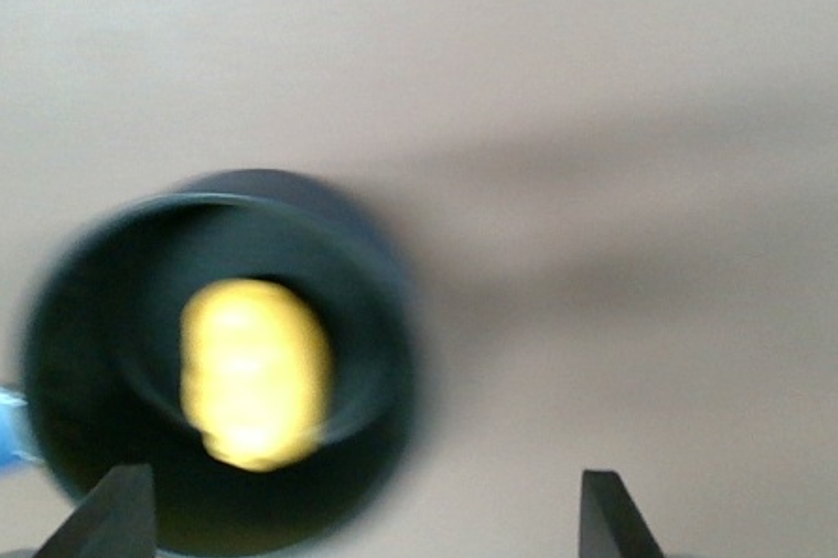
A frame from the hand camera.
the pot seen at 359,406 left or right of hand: left
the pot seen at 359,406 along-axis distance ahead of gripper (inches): 7.9
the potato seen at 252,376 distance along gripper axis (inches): 6.5
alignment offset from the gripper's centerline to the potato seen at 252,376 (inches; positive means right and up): -2.5, -1.2
